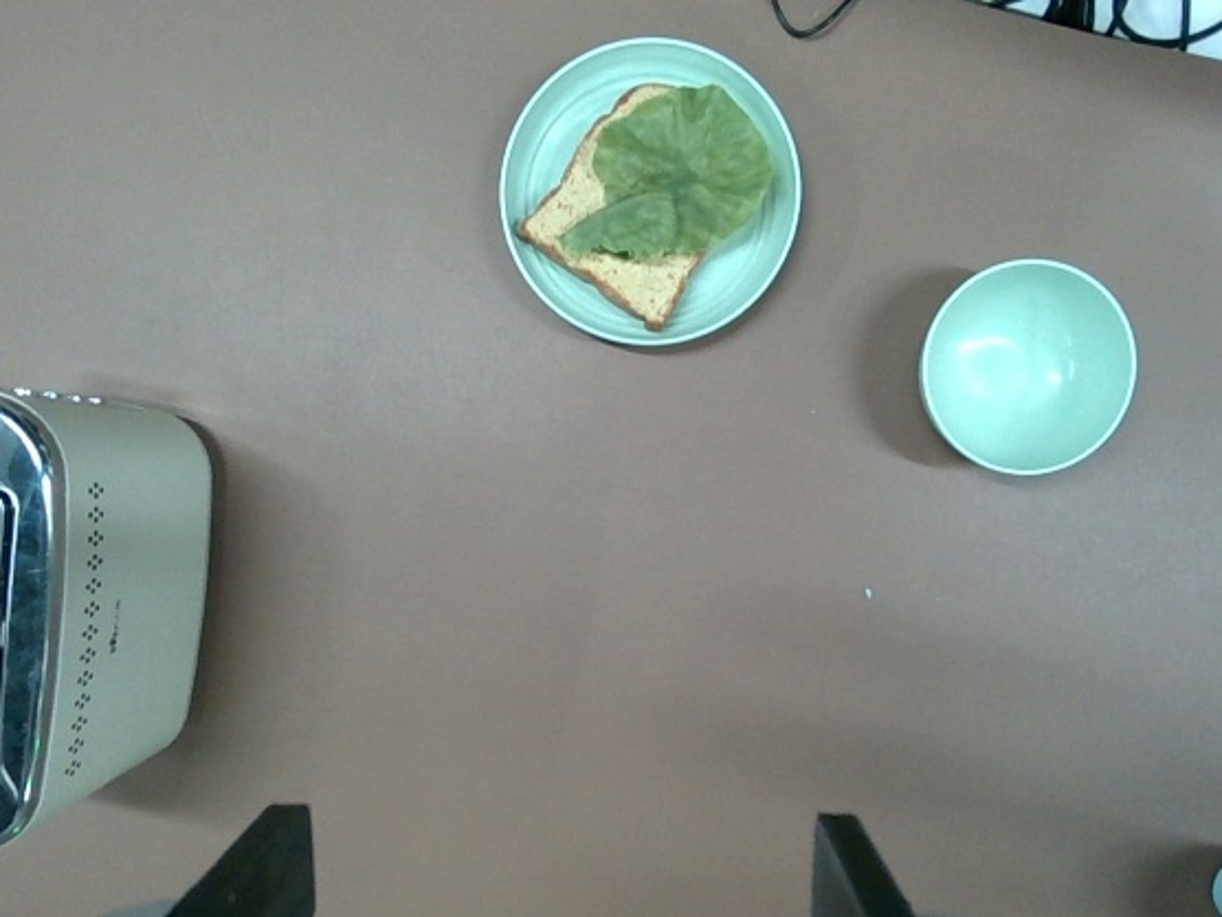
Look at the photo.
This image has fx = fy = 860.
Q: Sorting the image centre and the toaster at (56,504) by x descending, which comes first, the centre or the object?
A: the centre
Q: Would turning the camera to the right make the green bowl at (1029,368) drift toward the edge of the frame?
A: no
